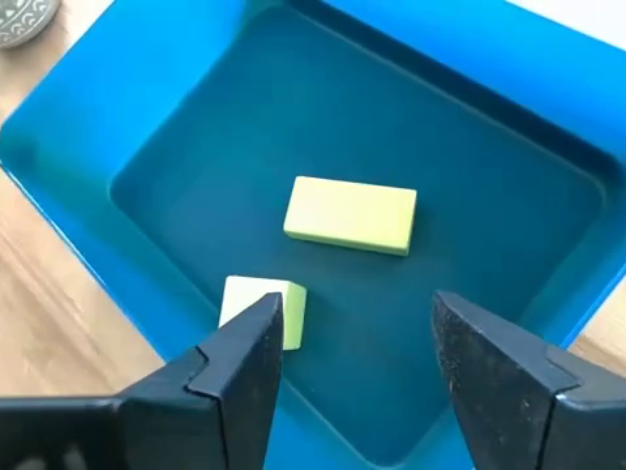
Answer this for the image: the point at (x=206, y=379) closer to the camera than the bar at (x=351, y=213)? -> yes
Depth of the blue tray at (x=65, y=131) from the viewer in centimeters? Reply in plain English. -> About 23 cm from the camera.
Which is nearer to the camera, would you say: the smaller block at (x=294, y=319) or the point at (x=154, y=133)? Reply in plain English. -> The smaller block at (x=294, y=319).
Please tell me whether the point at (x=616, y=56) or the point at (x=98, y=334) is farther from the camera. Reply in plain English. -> The point at (x=98, y=334) is the farther one.
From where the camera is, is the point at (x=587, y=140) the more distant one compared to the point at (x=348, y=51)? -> no
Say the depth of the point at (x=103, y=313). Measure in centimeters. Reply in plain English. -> It's roughly 24 cm from the lens.
